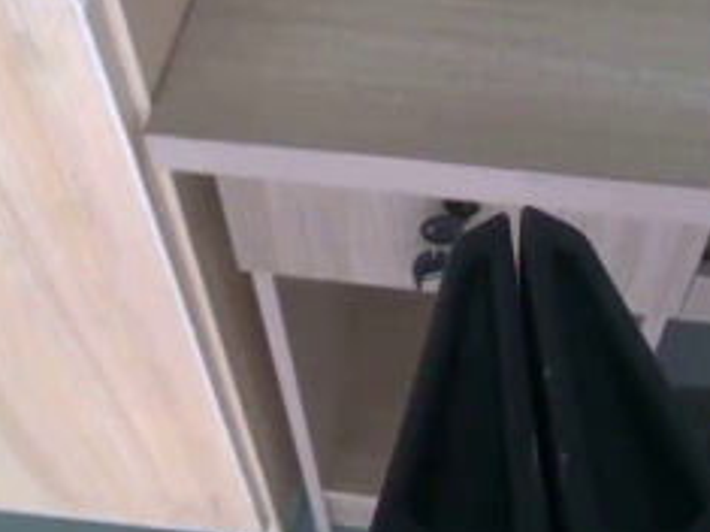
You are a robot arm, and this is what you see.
point (37,473) camera distance: 39.5 inches
point (267,282) camera distance: 28.8 inches
point (237,86) camera distance: 23.0 inches
